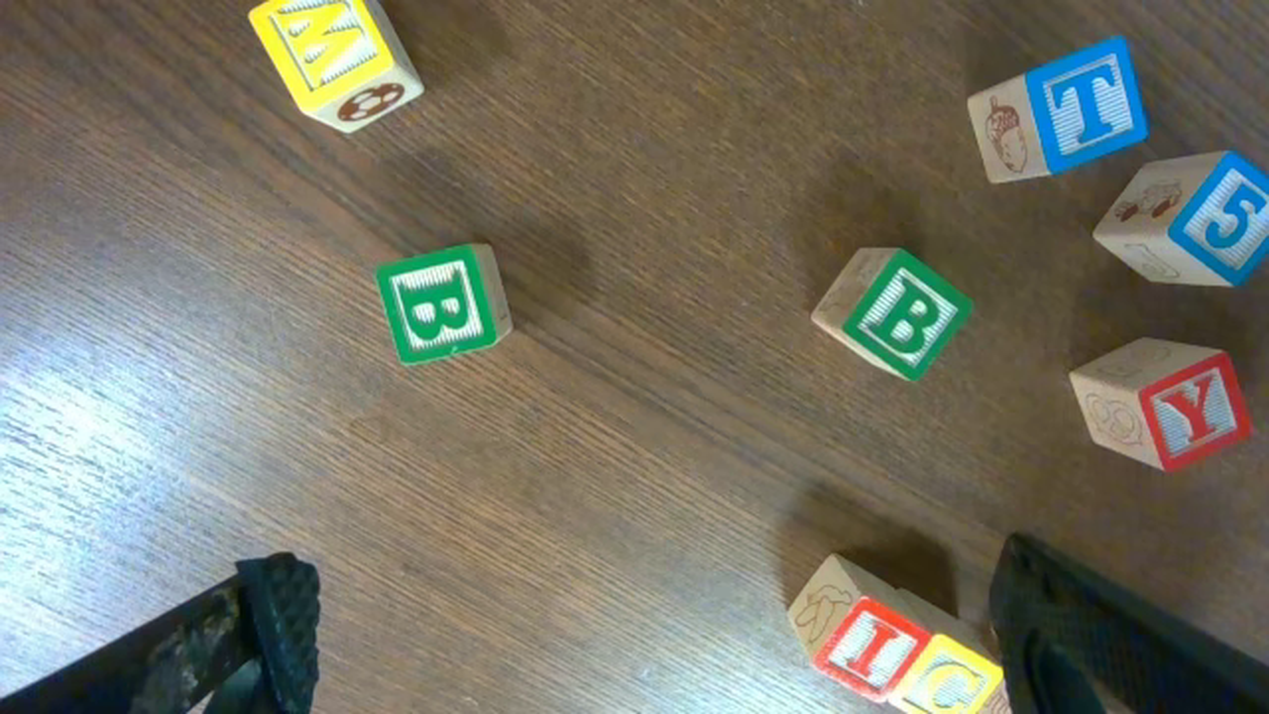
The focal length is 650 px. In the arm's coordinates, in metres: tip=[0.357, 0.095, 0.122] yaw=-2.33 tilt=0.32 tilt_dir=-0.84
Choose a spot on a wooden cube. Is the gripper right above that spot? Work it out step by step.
Wooden cube: at (1156, 393)
Where the gripper would land: (621, 403)
Gap right in the picture ~ 0.166 m
Gap up in the picture ~ 0.009 m
Picture right, in the arm's axes = (cos(yaw), sin(yaw)) = (cos(-2.33), sin(-2.33)) = (-0.688, -0.725)
Picture up, in the arm's axes = (-sin(yaw), cos(yaw)) = (0.725, -0.688)
Move = gap right * picture right + gap up * picture up = 0.166 * (-0.688, -0.725) + 0.009 * (0.725, -0.688) = (-0.108, -0.127) m
Goal = tip + move = (0.357, 0.095) + (-0.108, -0.127) = (0.249, -0.032) m
Distance to move = sqrt((-0.108)**2 + (-0.127)**2) = 0.167 m
Lined up (within 0.02 m)? 0.167 >= 0.02, so no
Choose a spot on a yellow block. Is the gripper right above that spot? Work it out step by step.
Yellow block: at (328, 50)
Where the gripper would land: (621, 403)
Gap right in the picture ~ -0.081 m
Gap up in the picture ~ 0.105 m
Picture right, in the arm's axes = (cos(yaw), sin(yaw)) = (cos(-2.33), sin(-2.33)) = (-0.688, -0.725)
Picture up, in the arm's axes = (-sin(yaw), cos(yaw)) = (0.725, -0.688)
Move = gap right * picture right + gap up * picture up = -0.081 * (-0.688, -0.725) + 0.105 * (0.725, -0.688) = (0.132, -0.014) m
Goal = tip + move = (0.357, 0.095) + (0.132, -0.014) = (0.489, 0.081) m
Distance to move = sqrt(0.132**2 + (-0.014)**2) = 0.133 m
Lined up (within 0.02 m)? 0.133 >= 0.02, so no
